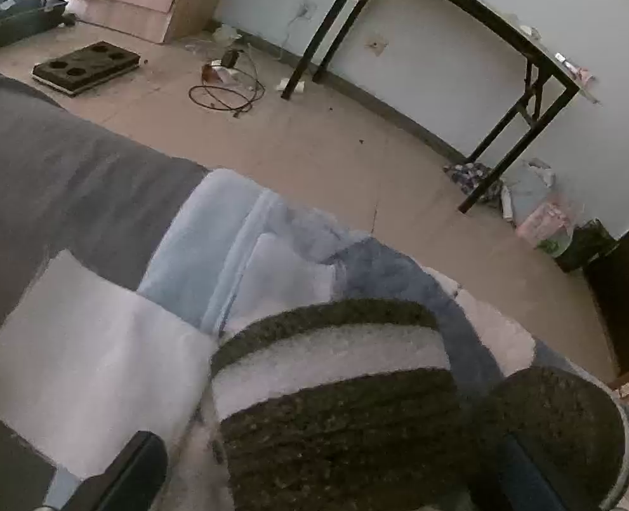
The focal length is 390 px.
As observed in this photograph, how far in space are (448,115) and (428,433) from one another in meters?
2.000

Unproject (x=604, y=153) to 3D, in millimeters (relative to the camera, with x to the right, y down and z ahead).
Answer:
(1531, -627, 1627)

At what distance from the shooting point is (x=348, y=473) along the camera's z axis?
0.285 ft

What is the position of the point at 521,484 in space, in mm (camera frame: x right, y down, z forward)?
(55, 57, 78)

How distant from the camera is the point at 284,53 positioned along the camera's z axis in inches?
69.16

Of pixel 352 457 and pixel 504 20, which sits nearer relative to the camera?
pixel 352 457

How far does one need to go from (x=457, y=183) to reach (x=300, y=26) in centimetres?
109.2

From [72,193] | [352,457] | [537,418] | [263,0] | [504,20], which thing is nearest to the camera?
[352,457]

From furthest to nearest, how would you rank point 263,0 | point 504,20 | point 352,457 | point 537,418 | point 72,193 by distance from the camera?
point 263,0 → point 504,20 → point 72,193 → point 537,418 → point 352,457

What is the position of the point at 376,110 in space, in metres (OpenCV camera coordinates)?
(0.304, -0.750, 1.889)

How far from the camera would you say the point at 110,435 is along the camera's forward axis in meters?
0.106

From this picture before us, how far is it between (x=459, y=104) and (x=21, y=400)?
2.034 meters

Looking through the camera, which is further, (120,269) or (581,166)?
(581,166)

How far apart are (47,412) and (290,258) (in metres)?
0.120

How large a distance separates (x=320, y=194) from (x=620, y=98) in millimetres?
1665

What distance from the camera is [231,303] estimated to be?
152 millimetres

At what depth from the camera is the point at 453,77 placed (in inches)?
66.47

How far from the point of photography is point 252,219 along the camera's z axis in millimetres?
184

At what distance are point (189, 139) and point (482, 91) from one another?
1413 mm

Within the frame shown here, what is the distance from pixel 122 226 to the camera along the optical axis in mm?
159

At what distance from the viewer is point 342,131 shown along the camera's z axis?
155.8cm

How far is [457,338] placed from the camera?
199 millimetres

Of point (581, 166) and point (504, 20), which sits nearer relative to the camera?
point (504, 20)
